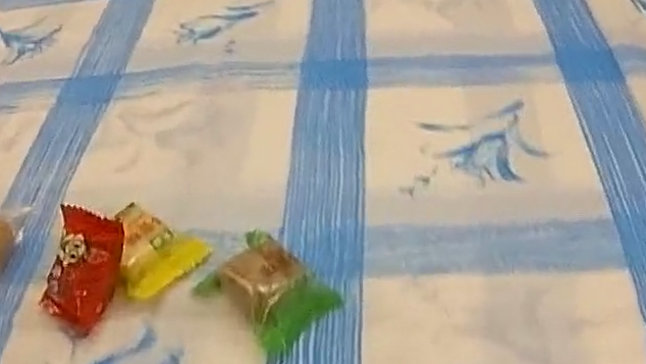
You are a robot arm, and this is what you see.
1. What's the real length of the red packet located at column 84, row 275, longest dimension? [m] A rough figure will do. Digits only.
0.04
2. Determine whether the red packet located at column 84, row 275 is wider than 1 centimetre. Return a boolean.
True
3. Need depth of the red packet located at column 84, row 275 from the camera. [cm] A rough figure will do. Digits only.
24
